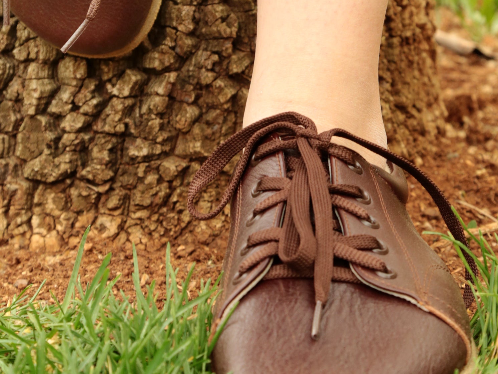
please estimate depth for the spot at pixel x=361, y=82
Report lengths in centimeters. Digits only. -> 66.3
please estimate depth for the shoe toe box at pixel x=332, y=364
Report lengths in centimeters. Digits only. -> 58.5
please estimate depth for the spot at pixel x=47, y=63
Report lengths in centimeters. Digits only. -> 76.1
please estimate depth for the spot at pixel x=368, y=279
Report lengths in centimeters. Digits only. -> 60.9
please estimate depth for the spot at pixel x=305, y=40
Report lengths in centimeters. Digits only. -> 65.1
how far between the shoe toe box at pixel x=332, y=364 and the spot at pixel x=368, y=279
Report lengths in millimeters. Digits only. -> 43
